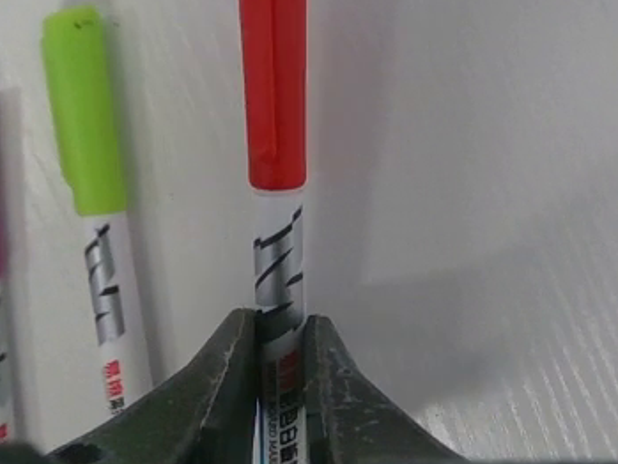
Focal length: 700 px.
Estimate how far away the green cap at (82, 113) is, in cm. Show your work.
Actual size ~ 4.1 cm
Endpoints: (68, 10), (97, 213)
Apparent size = sqrt((97 - 68)**2 + (213 - 10)**2) = 205 px
Depth = focal length * actual size / apparent size = 700 * 4.1 / 205 = 14.0 cm
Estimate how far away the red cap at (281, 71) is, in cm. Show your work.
Actual size ~ 1.1 cm
Endpoints: (245, 71), (305, 71)
Apparent size = 305 - 245 = 60 px
Depth = focal length * actual size / apparent size = 700 * 1.1 / 60 = 12.8 cm
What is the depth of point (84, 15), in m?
0.140
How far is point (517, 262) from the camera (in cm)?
14.8
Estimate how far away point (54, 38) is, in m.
0.140
